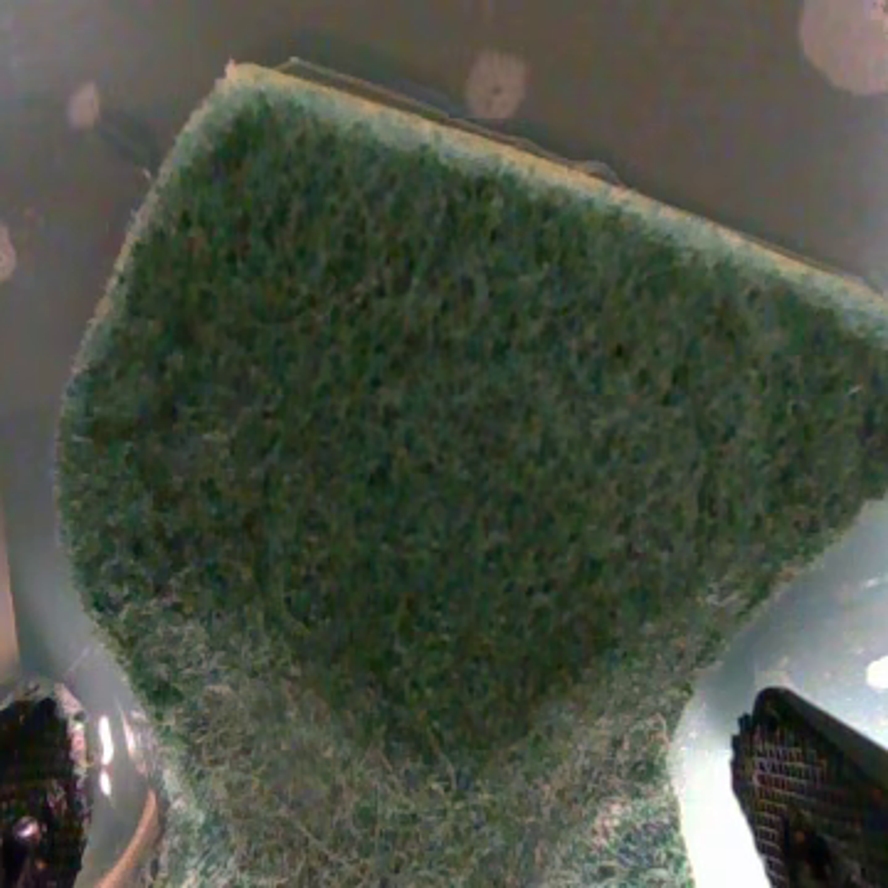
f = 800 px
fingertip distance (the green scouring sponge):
4.5cm
